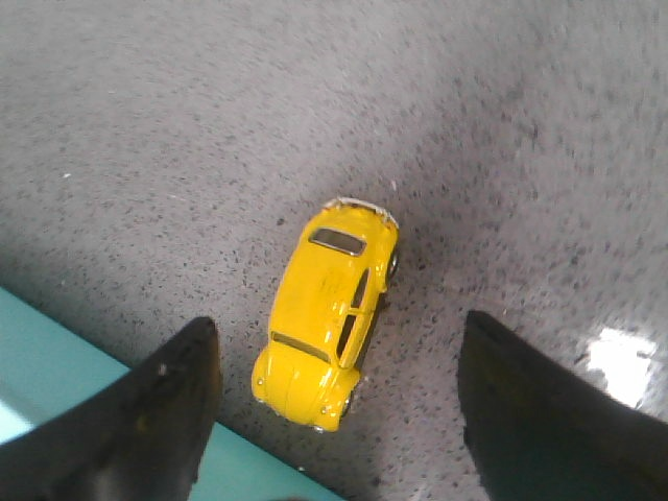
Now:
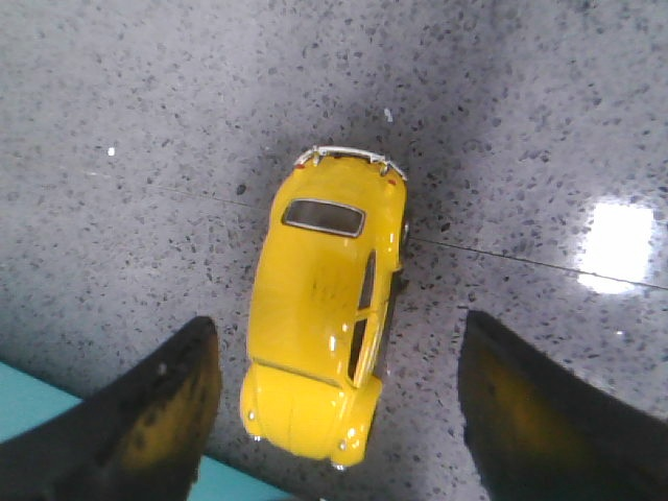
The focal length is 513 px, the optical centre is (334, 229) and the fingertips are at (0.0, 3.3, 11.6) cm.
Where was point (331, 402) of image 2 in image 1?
[321, 375]
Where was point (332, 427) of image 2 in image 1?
[318, 395]
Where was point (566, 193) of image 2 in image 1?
[508, 254]
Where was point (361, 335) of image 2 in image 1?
[350, 328]
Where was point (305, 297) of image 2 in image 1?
[316, 289]
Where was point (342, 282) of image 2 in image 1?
[343, 284]
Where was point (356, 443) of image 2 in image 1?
[334, 413]
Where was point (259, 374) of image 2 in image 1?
[272, 348]
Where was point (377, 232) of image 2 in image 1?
[372, 258]
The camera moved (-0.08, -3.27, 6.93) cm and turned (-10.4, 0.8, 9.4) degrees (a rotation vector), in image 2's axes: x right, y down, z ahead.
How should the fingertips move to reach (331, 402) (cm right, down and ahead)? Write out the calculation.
Same point in image 1: (321, 375)
Lens distortion: small
Without the rotation = (321, 375) rotated by (10.4, -0.8, -9.4) degrees = (330, 279)
Shift in y = 279 - 402 = -123 px
Pixels from centre = 279 - 229 = 50 px
Depth = (focal length * move down - pixels from centre * move ahead) / shift = (513 * (-3.27) - 50 * 6.93) / (-123) = (-1677.51 - 346.5) / (-123) = -2024.01 / (-123) = 16.5 cm
Right of the camera = (x - centre x) * depth / focal length = (331 - 334) * 16.5 / 513 = -0.1 cm
Down from the camera = (y - centre y) * depth / focal length = (402 - 229) * 16.5 / 513 = 5.6 cm
From the fingertips = (right, down, depth) - fingertips = (-0.1, 5.6, 16.5) - (0.0, 3.3, 11.6) = (-0.1, 2.3, 4.9) cm
If I closed now, would that point be between the fingertips? no
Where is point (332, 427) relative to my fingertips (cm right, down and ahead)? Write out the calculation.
Same point in image 1: (318, 395)
Lens distortion: small
Without the rotation = (318, 395) rotated by (10.4, -0.8, -9.4) degrees = (330, 298)
Shift in y = 298 - 427 = -129 px
Pixels from centre = 298 - 229 = 69 px
Depth = (focal length * move down - pixels from centre * move ahead) / shift = (513 * (-3.27) - 69 * 6.93) / (-129) = (-1677.51 - 478.17) / (-129) = -2155.68 / (-129) = 16.7 cm
Right of the camera = (x - centre x) * depth / focal length = (332 - 334) * 16.7 / 513 = -0.1 cm
Down from the camera = (y - centre y) * depth / focal length = (427 - 229) * 16.7 / 513 = 6.4 cm
From the fingertips = (right, down, depth) - fingertips = (-0.1, 6.4, 16.7) - (0.0, 3.3, 11.6) = (-0.1, 3.1, 5.1) cm
If I closed now, would that point be between the fingertips? no
